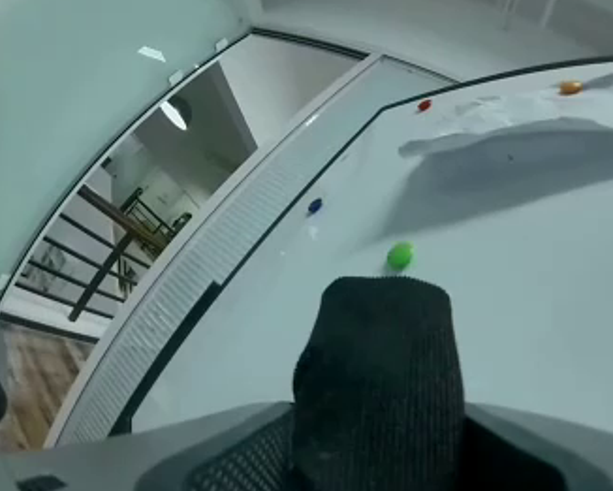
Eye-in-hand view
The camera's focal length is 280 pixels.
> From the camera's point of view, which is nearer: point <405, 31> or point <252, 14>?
The closer one is point <405, 31>.
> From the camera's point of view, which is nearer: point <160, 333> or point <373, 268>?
The closer one is point <373, 268>.
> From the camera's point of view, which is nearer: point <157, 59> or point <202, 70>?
The closer one is point <157, 59>.
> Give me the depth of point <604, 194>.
It's about 0.143 m away.
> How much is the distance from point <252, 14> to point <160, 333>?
Somewhere around 1.748 m.
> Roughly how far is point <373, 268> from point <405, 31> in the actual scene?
It comes to 1.328 m.
